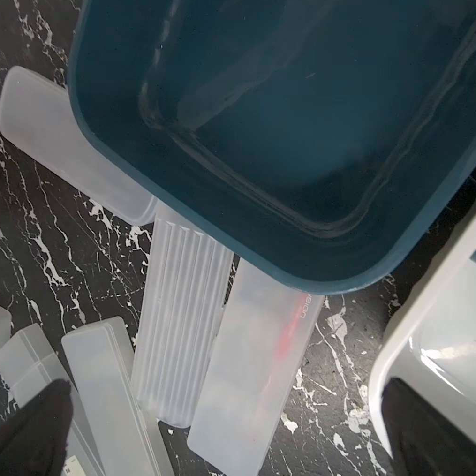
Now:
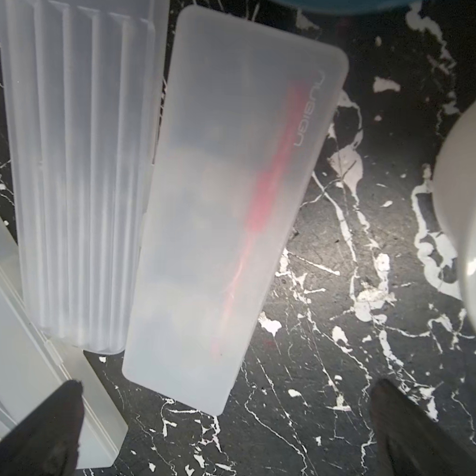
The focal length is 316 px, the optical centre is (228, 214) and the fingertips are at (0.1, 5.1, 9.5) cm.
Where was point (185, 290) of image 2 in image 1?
[233, 389]
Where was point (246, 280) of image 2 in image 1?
[272, 390]
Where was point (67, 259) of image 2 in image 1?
[163, 356]
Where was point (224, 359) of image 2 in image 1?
[256, 444]
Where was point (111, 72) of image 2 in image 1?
[205, 258]
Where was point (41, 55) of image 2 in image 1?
[170, 244]
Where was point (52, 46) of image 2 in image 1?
[176, 242]
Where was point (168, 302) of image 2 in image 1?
[222, 396]
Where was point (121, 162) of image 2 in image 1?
[205, 302]
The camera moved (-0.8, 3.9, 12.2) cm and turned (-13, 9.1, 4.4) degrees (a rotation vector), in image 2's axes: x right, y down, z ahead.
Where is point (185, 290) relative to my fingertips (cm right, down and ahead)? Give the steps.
Match in image 1: (233, 389)
Lens distortion: small, but non-square pixels can throw off triangulation
Depth by eye ≈ 18.1 cm
Right of the camera ≈ -2.5 cm
Down from the camera ≈ 4.1 cm
Offset = (right, down, depth) - fingertips = (-2.5, 4.1, 18.1) - (0.1, 5.1, 9.5) = (-2.6, -1.0, 8.6) cm
If I closed now, would that point be between the fingertips? no
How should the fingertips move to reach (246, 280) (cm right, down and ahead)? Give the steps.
Match in image 1: (272, 390)
Lens distortion: small, but non-square pixels can throw off triangulation
Depth by eye ≈ 17.1 cm
Right of the camera ≈ 1.0 cm
Down from the camera ≈ 3.3 cm
Offset = (right, down, depth) - fingertips = (1.0, 3.3, 17.1) - (0.1, 5.1, 9.5) = (0.9, -1.8, 7.6) cm
If I closed now, would that point be between the fingertips? no
